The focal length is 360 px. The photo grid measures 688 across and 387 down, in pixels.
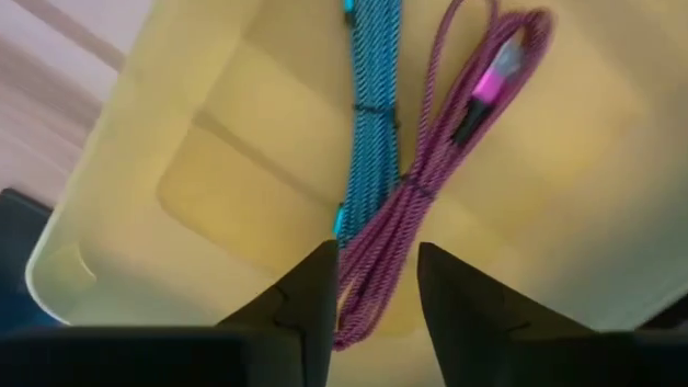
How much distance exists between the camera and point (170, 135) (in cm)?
18.2

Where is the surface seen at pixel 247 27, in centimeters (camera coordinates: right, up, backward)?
(-4.3, 7.4, -15.9)

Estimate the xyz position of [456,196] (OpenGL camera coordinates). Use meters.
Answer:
(0.061, -0.002, -0.194)

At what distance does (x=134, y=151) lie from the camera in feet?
0.60

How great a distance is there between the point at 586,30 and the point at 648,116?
0.06m

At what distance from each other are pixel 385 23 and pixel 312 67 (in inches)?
1.52

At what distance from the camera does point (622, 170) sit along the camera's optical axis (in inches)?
7.39

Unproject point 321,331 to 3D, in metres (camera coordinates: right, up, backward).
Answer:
(-0.005, -0.030, -0.076)

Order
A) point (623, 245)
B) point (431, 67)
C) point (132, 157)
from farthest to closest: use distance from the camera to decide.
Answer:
point (623, 245) → point (132, 157) → point (431, 67)

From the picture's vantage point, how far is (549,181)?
0.19 m

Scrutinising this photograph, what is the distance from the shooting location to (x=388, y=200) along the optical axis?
0.17m

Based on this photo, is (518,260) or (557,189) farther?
(518,260)

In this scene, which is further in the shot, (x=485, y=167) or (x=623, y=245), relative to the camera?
(x=623, y=245)

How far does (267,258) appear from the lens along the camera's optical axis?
19.8 cm

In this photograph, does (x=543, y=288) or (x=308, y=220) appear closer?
(x=308, y=220)

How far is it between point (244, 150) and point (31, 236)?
0.438 feet

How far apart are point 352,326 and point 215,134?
121mm

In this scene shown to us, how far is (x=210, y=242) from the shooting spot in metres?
0.20

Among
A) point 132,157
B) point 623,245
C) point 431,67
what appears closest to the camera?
point 431,67

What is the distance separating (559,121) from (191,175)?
0.19 meters

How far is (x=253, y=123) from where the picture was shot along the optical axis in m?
0.18

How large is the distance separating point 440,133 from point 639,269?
0.546 feet

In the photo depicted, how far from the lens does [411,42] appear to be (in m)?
0.16
